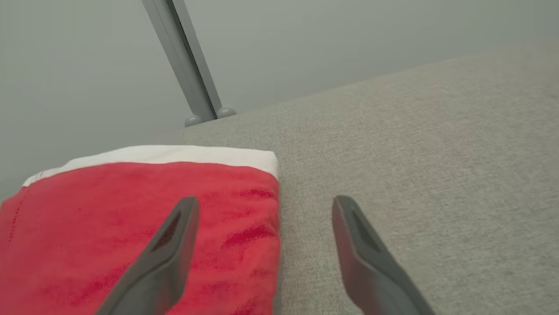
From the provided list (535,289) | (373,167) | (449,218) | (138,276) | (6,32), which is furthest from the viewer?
(6,32)

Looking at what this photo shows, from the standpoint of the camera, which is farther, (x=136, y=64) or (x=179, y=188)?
(x=136, y=64)

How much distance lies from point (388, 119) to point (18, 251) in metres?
0.248

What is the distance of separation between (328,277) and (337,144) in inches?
4.47

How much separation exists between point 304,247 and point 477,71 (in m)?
0.242

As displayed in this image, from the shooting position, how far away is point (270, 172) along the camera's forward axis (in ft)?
0.617

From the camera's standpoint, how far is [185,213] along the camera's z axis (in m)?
0.092

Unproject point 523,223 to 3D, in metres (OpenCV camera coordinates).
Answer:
(0.111, 0.030, 0.154)

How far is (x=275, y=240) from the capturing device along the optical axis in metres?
0.144

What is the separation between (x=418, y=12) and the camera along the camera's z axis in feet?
1.952

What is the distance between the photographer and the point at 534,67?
11.12 inches

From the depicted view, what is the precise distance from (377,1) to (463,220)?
20.33 inches

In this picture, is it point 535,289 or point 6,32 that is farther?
point 6,32

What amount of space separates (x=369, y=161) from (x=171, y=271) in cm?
16.3

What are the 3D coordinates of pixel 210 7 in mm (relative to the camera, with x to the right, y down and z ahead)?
(-117, -253, 563)

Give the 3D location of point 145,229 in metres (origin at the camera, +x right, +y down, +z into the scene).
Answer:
(-0.063, 0.034, 0.152)

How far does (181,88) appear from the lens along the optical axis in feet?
2.105

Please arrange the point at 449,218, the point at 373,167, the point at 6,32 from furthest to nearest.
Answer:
the point at 6,32
the point at 373,167
the point at 449,218

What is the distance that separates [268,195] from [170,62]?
1.718 feet

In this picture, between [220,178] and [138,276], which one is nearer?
[138,276]

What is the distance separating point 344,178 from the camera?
0.203m

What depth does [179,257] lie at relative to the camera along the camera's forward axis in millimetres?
79

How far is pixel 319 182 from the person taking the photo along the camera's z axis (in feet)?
0.675
